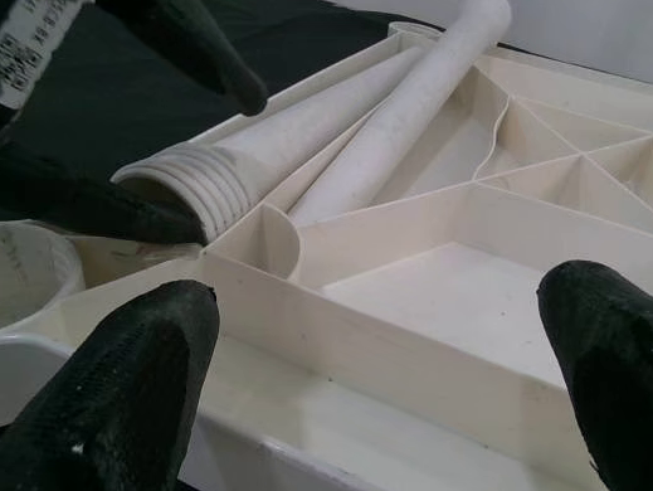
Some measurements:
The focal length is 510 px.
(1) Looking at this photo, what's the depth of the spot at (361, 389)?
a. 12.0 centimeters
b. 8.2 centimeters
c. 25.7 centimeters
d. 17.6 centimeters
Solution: d
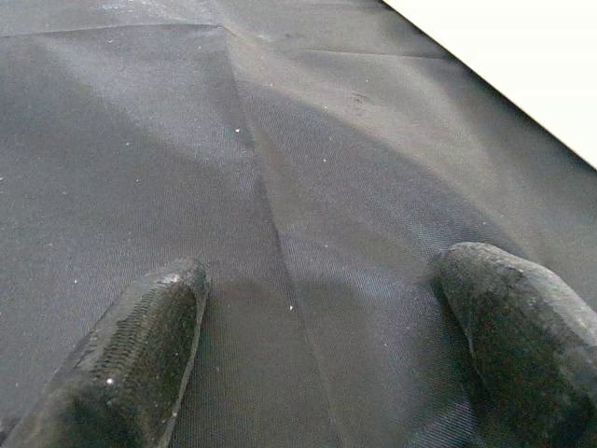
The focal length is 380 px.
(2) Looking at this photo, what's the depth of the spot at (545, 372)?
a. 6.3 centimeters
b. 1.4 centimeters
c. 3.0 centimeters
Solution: a
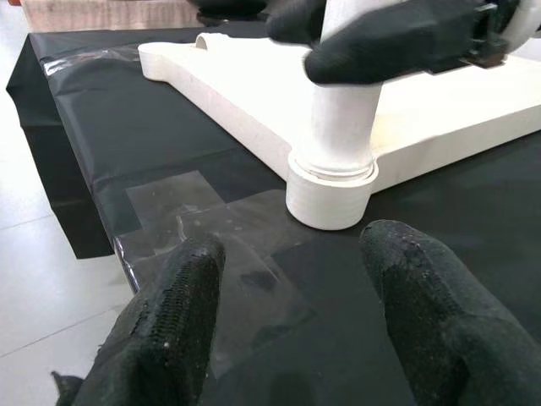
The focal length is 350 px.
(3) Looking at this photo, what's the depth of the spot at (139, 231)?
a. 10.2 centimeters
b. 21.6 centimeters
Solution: b
